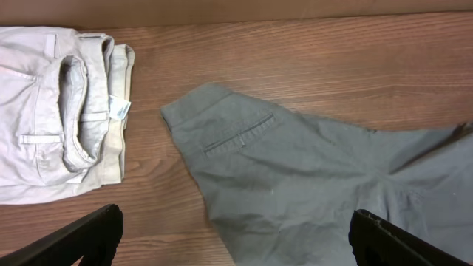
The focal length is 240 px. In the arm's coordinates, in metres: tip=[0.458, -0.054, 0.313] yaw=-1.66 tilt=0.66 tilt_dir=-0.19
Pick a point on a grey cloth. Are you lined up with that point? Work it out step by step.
Grey cloth: pixel (290, 168)
Going straight down, the gripper lands at: (221, 191)
Error right in the image ≈ 0.121 m
Error up in the image ≈ 0.039 m
Image right, in the arm's axes = (cos(yaw), sin(yaw)) = (cos(-1.66), sin(-1.66)) = (-0.089, -0.996)
Image up, in the arm's axes = (-sin(yaw), cos(yaw)) = (0.996, -0.089)
Move = error right * image right + error up * image up = 0.121 * (-0.089, -0.996) + 0.039 * (0.996, -0.089) = (0.028, -0.124) m
New position = tip + move = (0.458, -0.054) + (0.028, -0.124) = (0.486, -0.178) m
Length of the move = sqrt(0.028^2 + (-0.124)^2) = 0.127 m
Lined up (within 0.02 m)? 0.127 >= 0.02, so no
